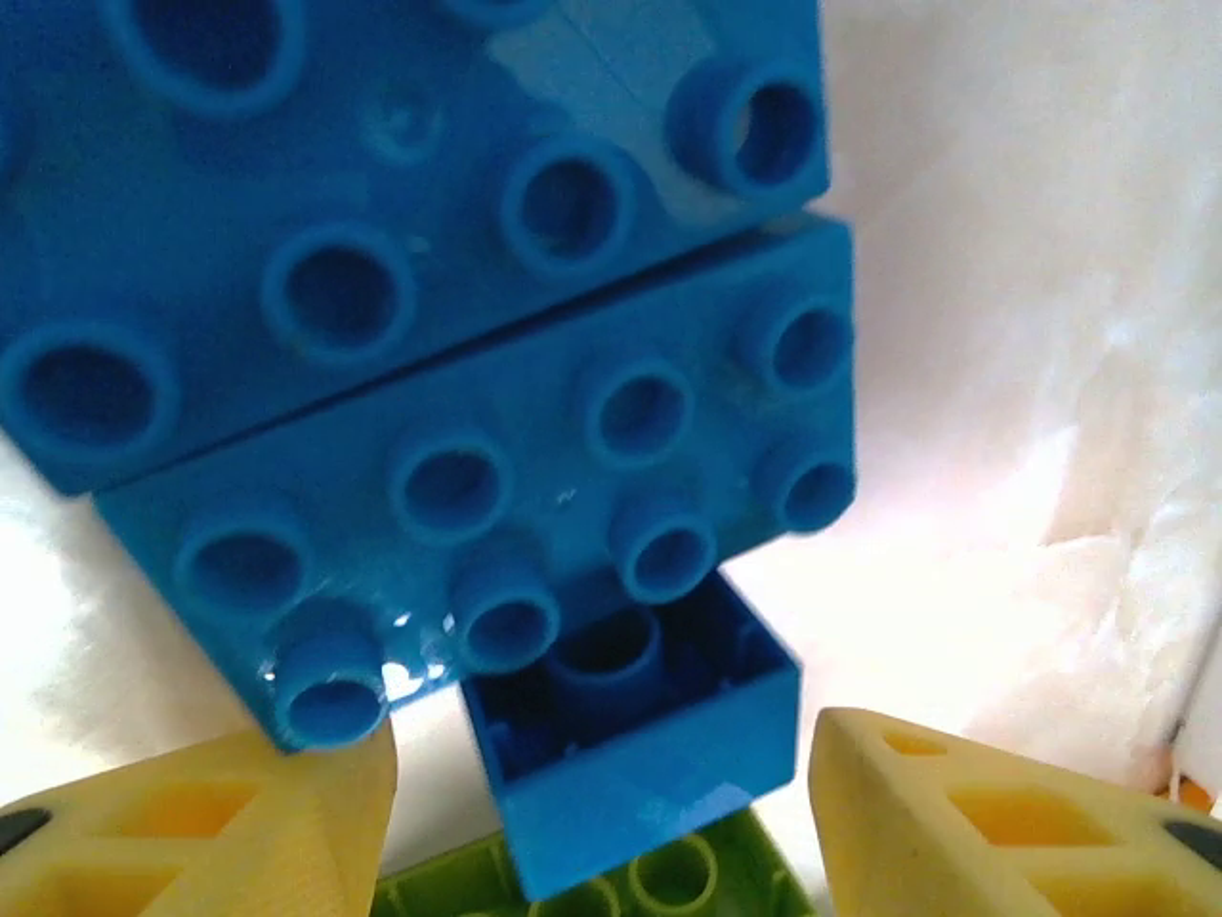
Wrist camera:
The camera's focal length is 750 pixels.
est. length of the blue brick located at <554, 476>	6 centimetres.
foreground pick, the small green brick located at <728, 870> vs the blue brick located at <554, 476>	The blue brick.
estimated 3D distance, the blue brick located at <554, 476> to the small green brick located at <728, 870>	8 centimetres.
